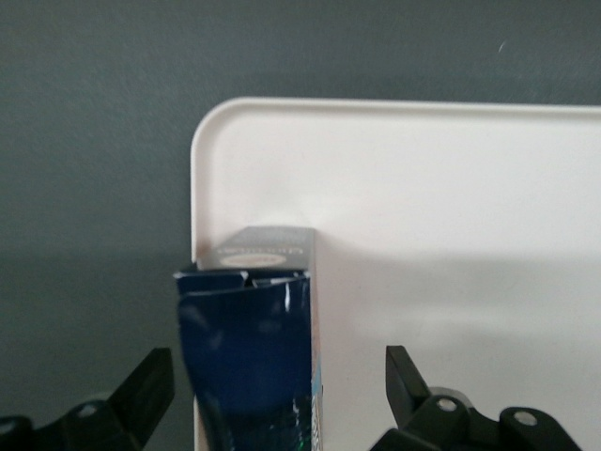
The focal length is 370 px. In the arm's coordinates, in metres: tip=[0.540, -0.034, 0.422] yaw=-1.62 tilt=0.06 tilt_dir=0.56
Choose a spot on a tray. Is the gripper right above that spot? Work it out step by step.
Tray: pixel (451, 208)
Where the gripper would land: (276, 347)
Error right in the picture ~ 0.093 m
Error up in the picture ~ 0.059 m
Picture right, in the arm's axes = (cos(yaw), sin(yaw)) = (cos(-1.62), sin(-1.62)) = (-0.049, -0.999)
Picture up, in the arm's axes = (-sin(yaw), cos(yaw)) = (0.999, -0.049)
Move = error right * picture right + error up * picture up = 0.093 * (-0.049, -0.999) + 0.059 * (0.999, -0.049) = (0.054, -0.096) m
New position = tip + move = (0.540, -0.034) + (0.054, -0.096) = (0.594, -0.130) m
Distance to move = sqrt(0.054**2 + (-0.096)**2) = 0.110 m
Lined up (within 0.02 m)? 0.110 >= 0.02, so no
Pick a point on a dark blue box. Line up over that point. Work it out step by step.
Dark blue box: pixel (249, 349)
Where the gripper would land: (276, 347)
Error right in the picture ~ -0.003 m
Error up in the picture ~ 0.021 m
Picture right, in the arm's axes = (cos(yaw), sin(yaw)) = (cos(-1.62), sin(-1.62)) = (-0.049, -0.999)
Picture up, in the arm's axes = (-sin(yaw), cos(yaw)) = (0.999, -0.049)
Move = error right * picture right + error up * picture up = -0.003 * (-0.049, -0.999) + 0.021 * (0.999, -0.049) = (0.021, 0.002) m
New position = tip + move = (0.540, -0.034) + (0.021, 0.002) = (0.561, -0.032) m
Distance to move = sqrt(0.021**2 + 0.002**2) = 0.021 m
Lined up already (within 0.02 m)? 0.021 >= 0.02, so no
